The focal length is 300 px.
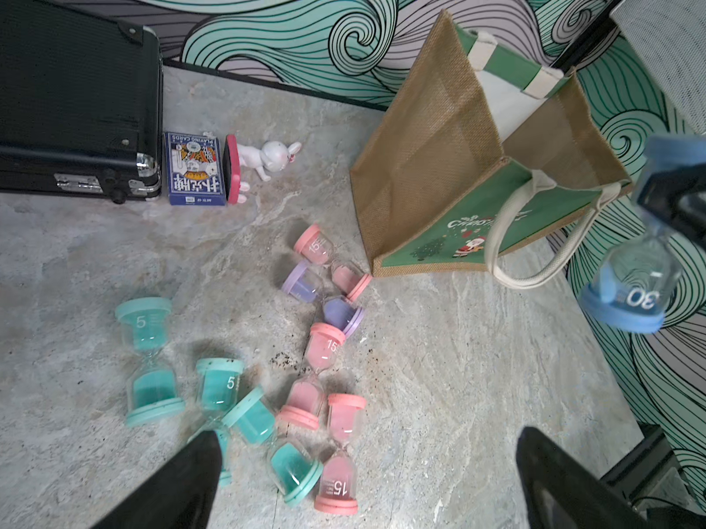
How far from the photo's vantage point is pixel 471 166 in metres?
0.283

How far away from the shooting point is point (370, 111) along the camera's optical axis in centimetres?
59.4

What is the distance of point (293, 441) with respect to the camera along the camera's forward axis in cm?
30.0

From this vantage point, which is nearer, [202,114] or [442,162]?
[442,162]

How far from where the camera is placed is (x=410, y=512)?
1.081 ft

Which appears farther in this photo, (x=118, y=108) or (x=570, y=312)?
(x=570, y=312)

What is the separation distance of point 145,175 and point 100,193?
0.175 ft

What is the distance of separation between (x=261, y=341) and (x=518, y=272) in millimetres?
503

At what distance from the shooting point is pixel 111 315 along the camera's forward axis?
301mm

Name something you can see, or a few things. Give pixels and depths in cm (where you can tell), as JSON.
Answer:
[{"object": "canvas bag", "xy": [432, 150], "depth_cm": 32.6}, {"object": "blue hourglass", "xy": [628, 283]}, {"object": "card box", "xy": [196, 166], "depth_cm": 37.7}]

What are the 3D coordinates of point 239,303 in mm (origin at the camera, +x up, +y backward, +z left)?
(-43, -351, 130)

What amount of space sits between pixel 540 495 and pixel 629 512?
0.024 meters

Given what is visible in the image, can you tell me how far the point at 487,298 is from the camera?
0.513 m

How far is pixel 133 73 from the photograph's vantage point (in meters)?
0.347

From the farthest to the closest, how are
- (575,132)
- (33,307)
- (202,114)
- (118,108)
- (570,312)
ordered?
(570,312) → (202,114) → (575,132) → (118,108) → (33,307)

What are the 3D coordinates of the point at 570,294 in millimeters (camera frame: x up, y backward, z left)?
(-62, -625, -479)

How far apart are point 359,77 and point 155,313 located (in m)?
0.523

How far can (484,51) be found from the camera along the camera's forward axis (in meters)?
0.334
